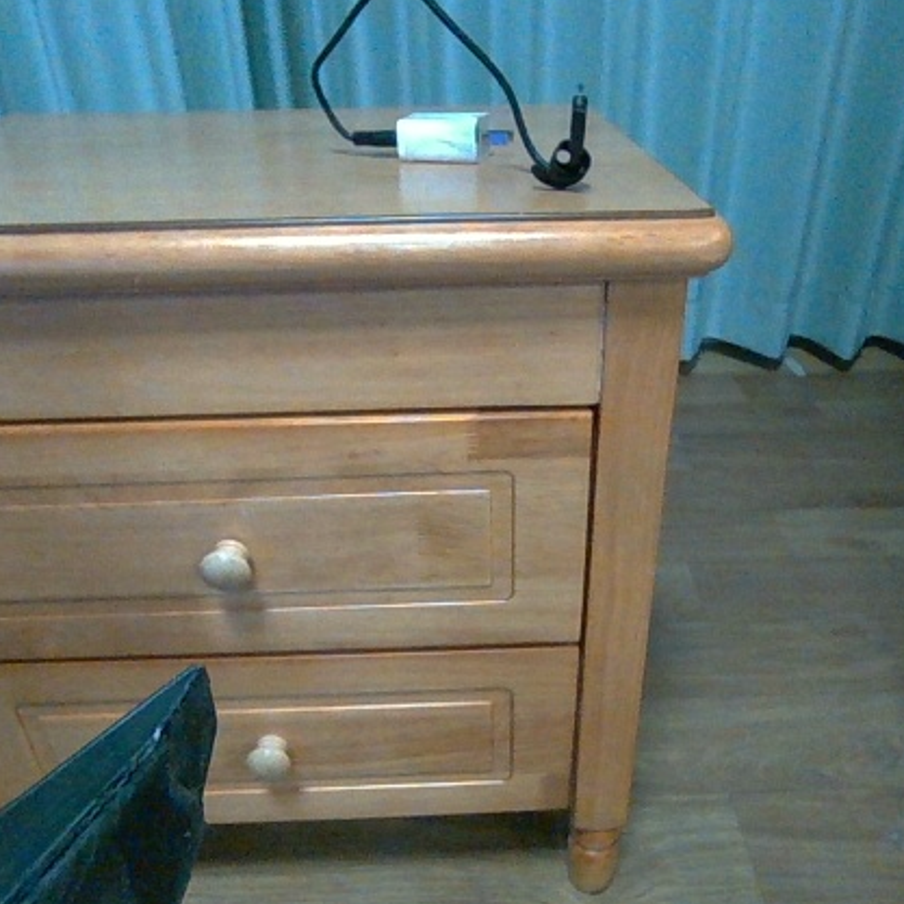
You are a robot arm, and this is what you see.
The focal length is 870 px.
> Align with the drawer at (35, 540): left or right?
left
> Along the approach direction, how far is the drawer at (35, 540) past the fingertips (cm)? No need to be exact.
30 cm
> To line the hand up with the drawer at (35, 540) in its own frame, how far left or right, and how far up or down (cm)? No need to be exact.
24 cm left, 17 cm down
